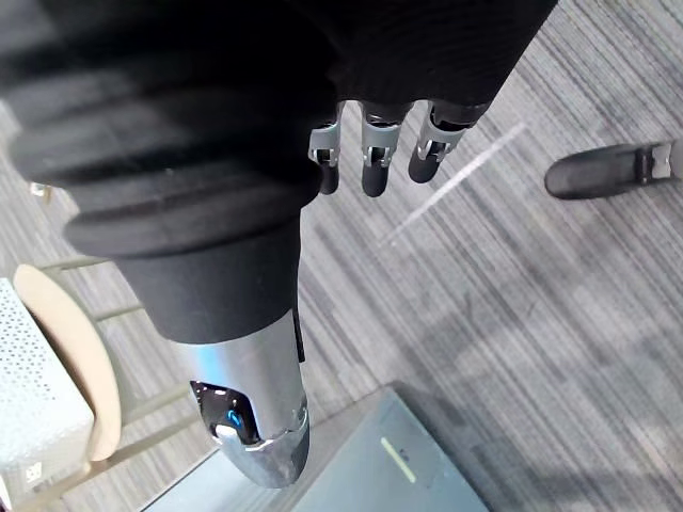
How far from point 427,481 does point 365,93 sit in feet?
2.37

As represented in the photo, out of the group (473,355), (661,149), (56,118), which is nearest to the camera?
(56,118)

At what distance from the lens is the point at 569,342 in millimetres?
557

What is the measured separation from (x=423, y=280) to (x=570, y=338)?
0.27 m

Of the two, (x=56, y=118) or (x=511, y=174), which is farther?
(x=511, y=174)

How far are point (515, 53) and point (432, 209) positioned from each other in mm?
570

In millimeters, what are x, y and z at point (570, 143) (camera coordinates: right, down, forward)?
(381, -200, 514)

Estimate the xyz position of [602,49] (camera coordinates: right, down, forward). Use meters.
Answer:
(0.406, -0.329, 0.475)

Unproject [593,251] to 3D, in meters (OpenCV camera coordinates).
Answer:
(0.426, -0.027, 0.523)

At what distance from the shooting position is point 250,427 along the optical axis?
61 mm

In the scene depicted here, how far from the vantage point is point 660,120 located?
0.46 metres

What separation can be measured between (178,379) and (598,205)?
1.24m

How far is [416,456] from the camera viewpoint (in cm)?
64.2

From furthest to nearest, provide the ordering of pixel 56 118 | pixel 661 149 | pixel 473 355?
pixel 473 355
pixel 661 149
pixel 56 118

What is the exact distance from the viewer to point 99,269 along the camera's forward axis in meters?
1.27

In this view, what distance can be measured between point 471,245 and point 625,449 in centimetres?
43.2

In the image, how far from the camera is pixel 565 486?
0.59 m

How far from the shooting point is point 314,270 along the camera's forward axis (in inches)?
31.43

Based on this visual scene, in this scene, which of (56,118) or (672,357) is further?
(672,357)

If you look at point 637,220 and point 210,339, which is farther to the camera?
point 637,220

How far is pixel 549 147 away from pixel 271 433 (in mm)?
635

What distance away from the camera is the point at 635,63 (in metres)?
0.46

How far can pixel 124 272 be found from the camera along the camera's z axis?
0.05m
